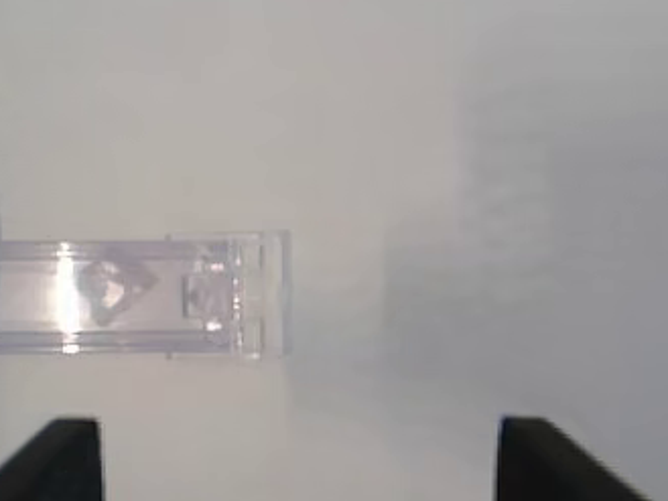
Find the depth of the spot at pixel x=606, y=252. Use centimeters.
29.9
What distance separates the spot at pixel x=307, y=358 from the camera in centimeters?
29.9
What's the distance to the spot at pixel x=175, y=400 from the camera position in centimeters?
29.9
